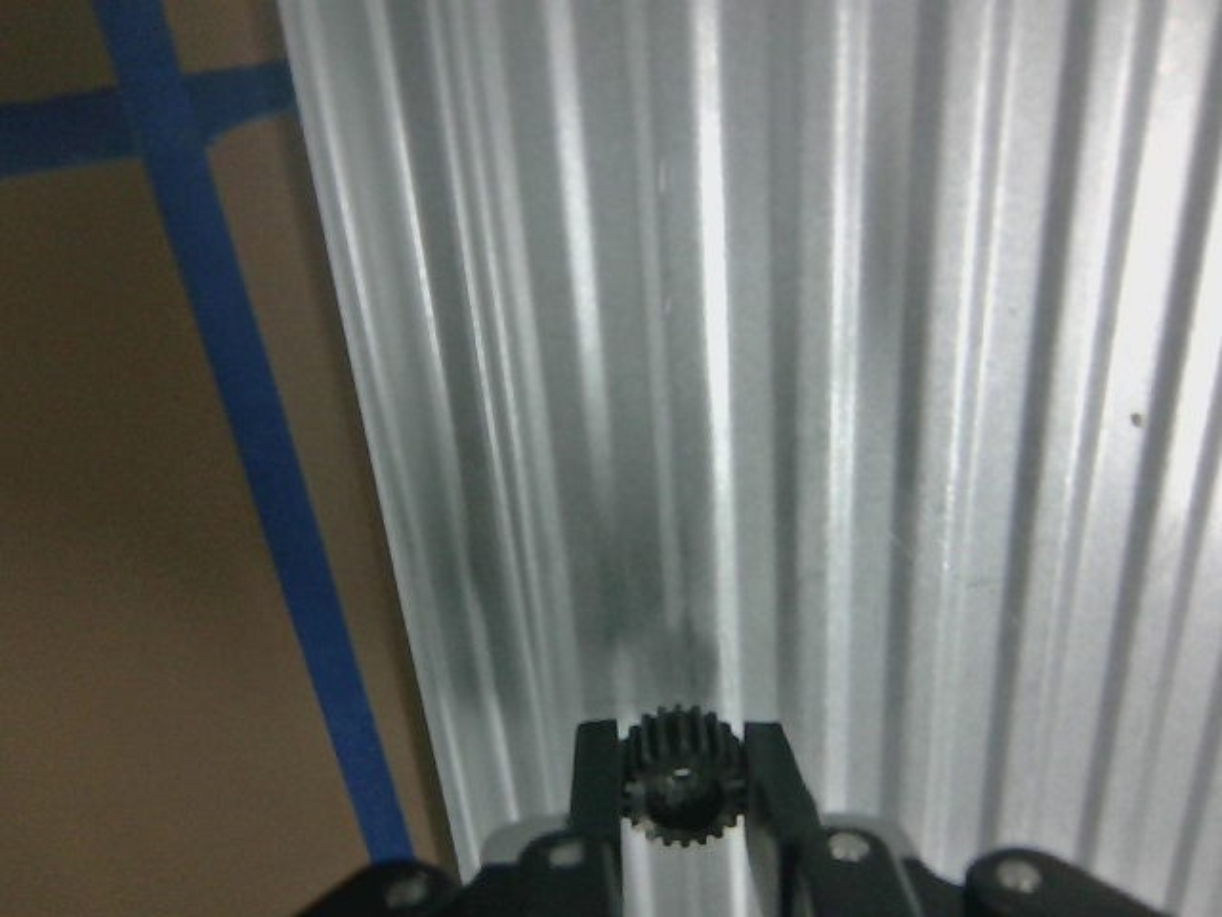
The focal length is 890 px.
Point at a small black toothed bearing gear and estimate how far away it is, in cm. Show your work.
Position in the image: (684, 772)
Edges: (685, 709), (685, 845)
Span in pixels = 845 - 709 = 136 px
Actual span ~ 2.2 cm
Depth = focal length * actual span / span in pixels = 890 * 2.2 / 136 = 14.4 cm
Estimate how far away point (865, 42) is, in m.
0.125
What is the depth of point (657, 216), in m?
0.135
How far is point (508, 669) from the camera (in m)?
0.168
